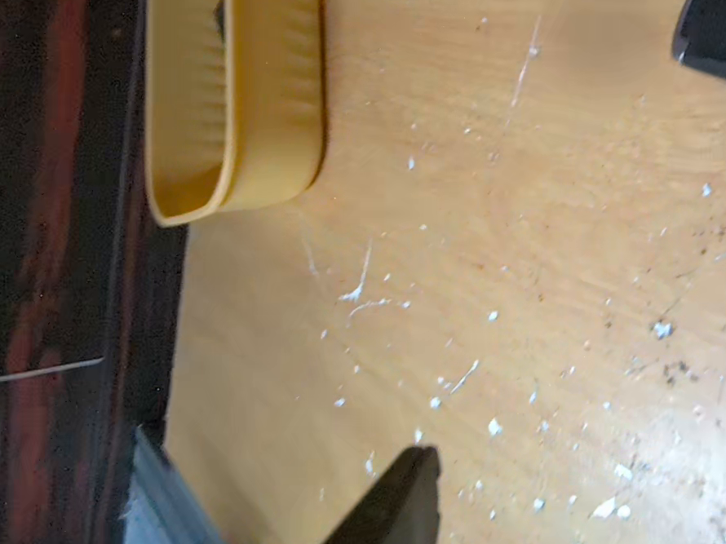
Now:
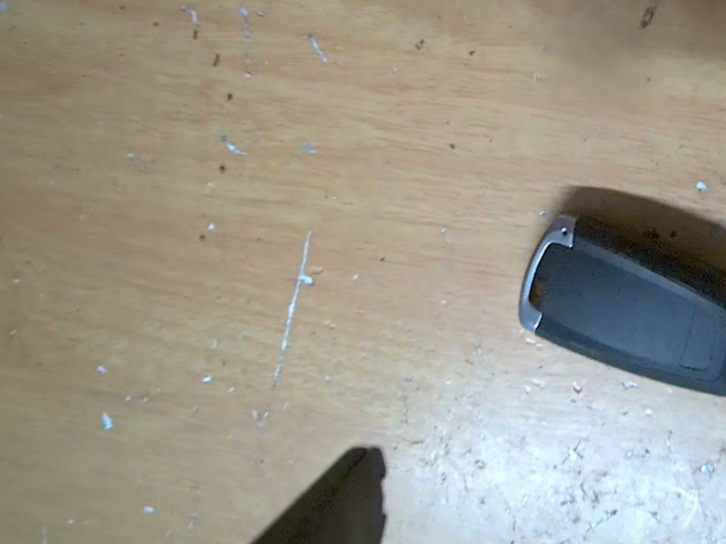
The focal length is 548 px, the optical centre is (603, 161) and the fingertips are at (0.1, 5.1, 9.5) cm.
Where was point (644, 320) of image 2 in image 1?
out of view
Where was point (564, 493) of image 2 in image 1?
[696, 226]
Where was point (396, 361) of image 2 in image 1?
[583, 111]
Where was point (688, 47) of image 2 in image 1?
out of view
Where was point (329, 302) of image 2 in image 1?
[545, 67]
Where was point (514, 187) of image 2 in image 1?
out of view
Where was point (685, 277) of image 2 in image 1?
out of view
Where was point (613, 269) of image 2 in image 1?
out of view
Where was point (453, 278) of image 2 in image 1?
[630, 39]
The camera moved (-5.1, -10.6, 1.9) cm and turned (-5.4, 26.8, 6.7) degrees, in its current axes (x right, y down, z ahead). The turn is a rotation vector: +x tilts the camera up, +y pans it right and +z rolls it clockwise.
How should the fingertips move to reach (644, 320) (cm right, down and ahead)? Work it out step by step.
In image 1: out of view, so can't triangulate
Depth by eye ≈ 16.7 cm
Right of the camera ≈ 1.2 cm
Down from the camera ≈ 4.5 cm
From the fingertips = (right, down, depth) - fingertips = (1.2, 4.5, 16.7) - (0.1, 5.1, 9.5) = (1.1, -0.6, 7.2) cm
Would the fingertips close on that exact spot? no
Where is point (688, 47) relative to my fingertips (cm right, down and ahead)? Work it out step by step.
In image 1: out of view, so can't triangulate
Depth by eye ≈ 17.5 cm
Right of the camera ≈ 2.7 cm
Down from the camera ≈ -3.4 cm
From the fingertips = (right, down, depth) - fingertips = (2.7, -3.4, 17.5) - (0.1, 5.1, 9.5) = (2.6, -8.5, 8.0) cm
Would the fingertips close on that exact spot? no
